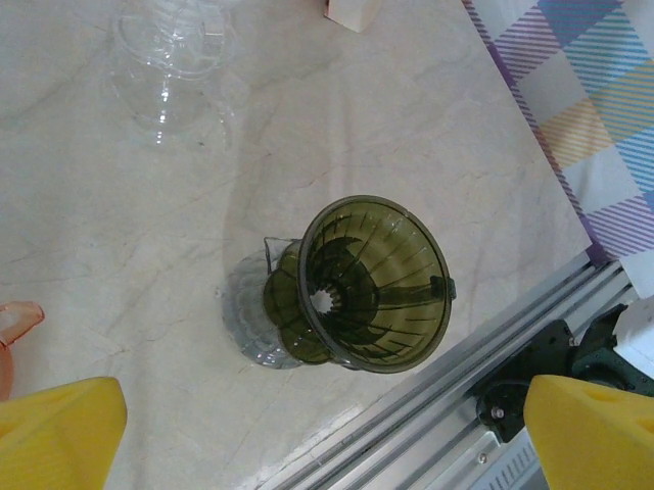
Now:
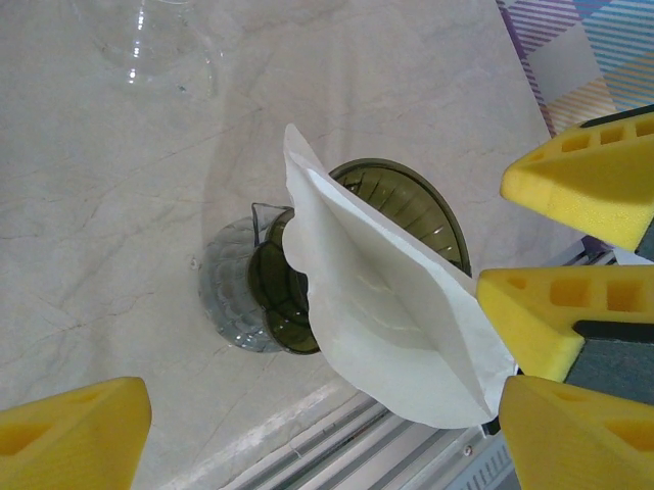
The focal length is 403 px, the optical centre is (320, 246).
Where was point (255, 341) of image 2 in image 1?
[275, 358]
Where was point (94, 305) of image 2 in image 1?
[135, 333]
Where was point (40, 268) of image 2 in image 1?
[90, 303]
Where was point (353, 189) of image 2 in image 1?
[344, 221]
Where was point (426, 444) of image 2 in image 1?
[440, 453]
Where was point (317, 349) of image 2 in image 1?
[329, 359]
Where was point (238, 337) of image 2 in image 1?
[259, 355]
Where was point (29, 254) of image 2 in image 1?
[81, 292]
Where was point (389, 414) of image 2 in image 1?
[402, 426]
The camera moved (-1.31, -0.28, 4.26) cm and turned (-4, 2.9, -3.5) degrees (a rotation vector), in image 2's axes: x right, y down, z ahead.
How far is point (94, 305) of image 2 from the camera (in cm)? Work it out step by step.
Match in image 1: (135, 333)
Lens distortion: small
With the camera's turn undone = (135, 333) rotated by (4, -2.9, 3.5) degrees = (108, 294)
Parallax in x = 108 − 94 = 14 px
Pixels from centre = 108 − 320 = -212 px
Depth = (focal length × move right − pixels from centre × move ahead) ÷ parallax = (403 × (-1.31) − (-212) × 4.26) ÷ 14 = (-527.93 − (-903.12)) ÷ 14 = 375.19 ÷ 14 = 26.8 cm
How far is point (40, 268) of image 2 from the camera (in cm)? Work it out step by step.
Match in image 1: (90, 303)
Lens distortion: small
With the camera's turn undone = (90, 303) rotated by (4, -2.9, 3.5) degrees = (61, 261)
Parallax in x = 61 − 40 = 21 px
Pixels from centre = 61 − 320 = -259 px
Depth = (focal length × move right − pixels from centre × move ahead) ÷ parallax = (403 × (-1.31) − (-259) × 4.26) ÷ 21 = (-527.93 − (-1103.34)) ÷ 21 = 575.41 ÷ 21 = 27.4 cm
